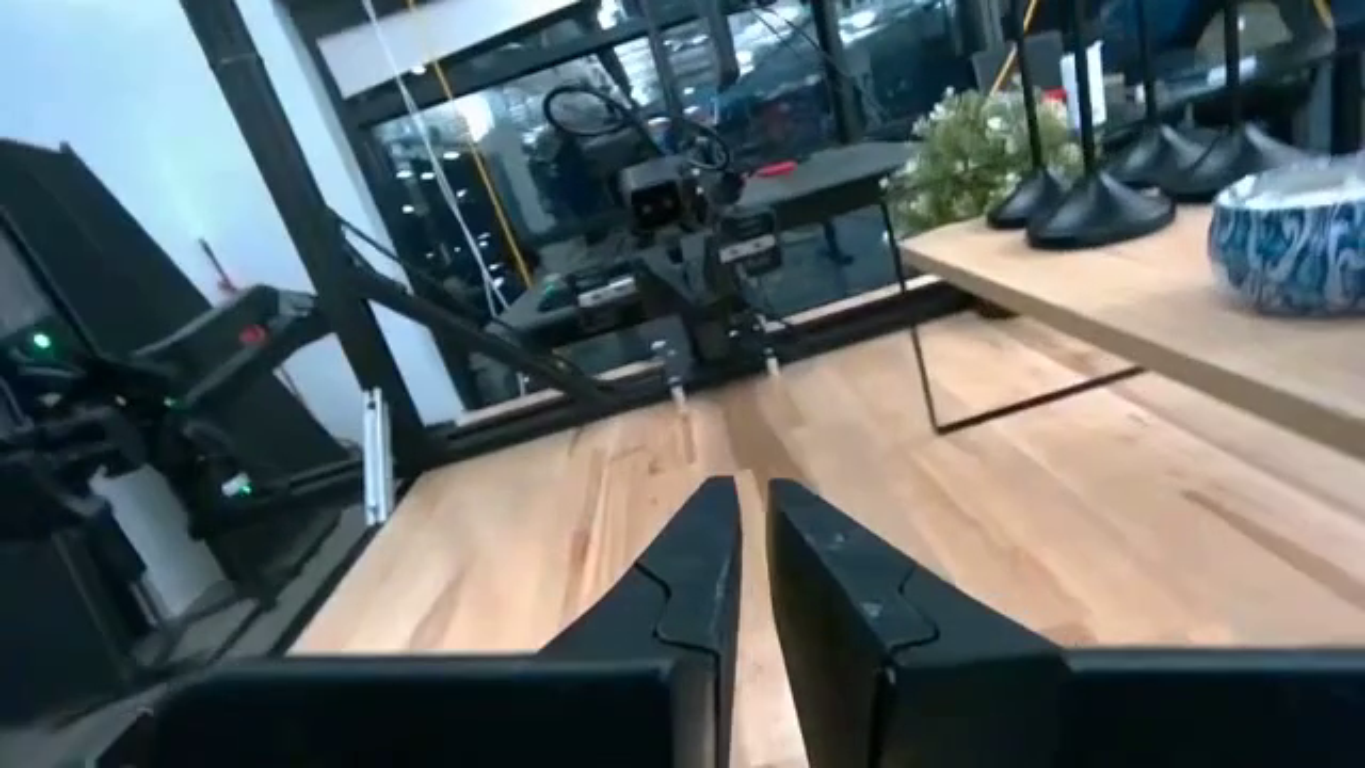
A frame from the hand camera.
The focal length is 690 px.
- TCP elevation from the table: 196 millimetres.
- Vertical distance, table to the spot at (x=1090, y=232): 155 millimetres.
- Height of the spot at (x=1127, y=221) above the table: 156 millimetres.
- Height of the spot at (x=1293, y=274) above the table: 165 millimetres.
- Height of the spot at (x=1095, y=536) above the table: 0 millimetres.
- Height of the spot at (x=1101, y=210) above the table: 162 millimetres.
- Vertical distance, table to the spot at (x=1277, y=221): 181 millimetres.
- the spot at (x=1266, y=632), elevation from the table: 0 millimetres.
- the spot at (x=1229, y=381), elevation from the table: 144 millimetres.
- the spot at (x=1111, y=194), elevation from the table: 167 millimetres.
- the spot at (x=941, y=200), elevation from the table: 136 millimetres.
